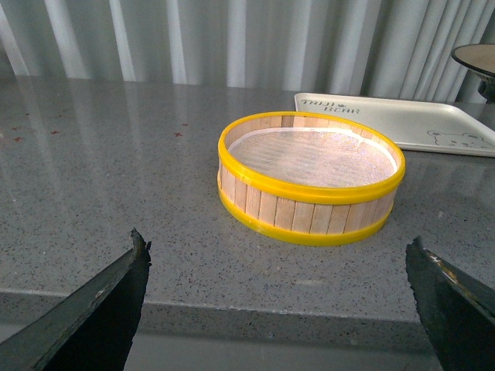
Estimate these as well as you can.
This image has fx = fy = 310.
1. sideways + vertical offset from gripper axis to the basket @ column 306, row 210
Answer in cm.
4.7 cm to the right and 9.2 cm down
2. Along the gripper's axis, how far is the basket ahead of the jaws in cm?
16.4 cm
